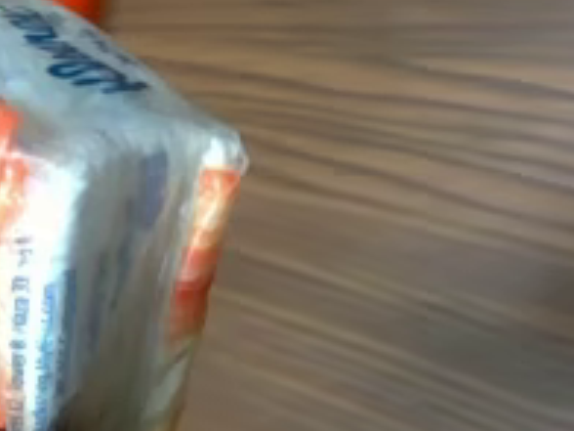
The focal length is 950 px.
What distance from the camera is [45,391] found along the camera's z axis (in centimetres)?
8.7

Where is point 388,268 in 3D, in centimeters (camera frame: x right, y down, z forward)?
(2.9, 1.6, 31.1)

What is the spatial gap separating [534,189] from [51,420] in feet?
0.734

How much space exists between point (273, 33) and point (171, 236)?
0.246 m

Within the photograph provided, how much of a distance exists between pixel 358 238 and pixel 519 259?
0.157 ft

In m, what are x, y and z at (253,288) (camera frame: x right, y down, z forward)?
(-0.013, 0.025, 0.333)

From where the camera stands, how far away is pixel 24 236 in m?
0.084

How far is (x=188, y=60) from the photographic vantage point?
0.349 m

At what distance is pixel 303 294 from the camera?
32.4 centimetres

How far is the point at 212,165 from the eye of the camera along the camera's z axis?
0.096 meters

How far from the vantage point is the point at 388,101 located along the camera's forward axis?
1.027ft

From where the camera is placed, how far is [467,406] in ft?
0.978

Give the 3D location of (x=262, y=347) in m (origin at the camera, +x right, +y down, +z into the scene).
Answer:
(-0.010, 0.044, 0.330)

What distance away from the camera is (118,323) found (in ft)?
0.307

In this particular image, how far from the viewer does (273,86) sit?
1.090 feet

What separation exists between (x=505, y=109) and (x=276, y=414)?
0.394ft
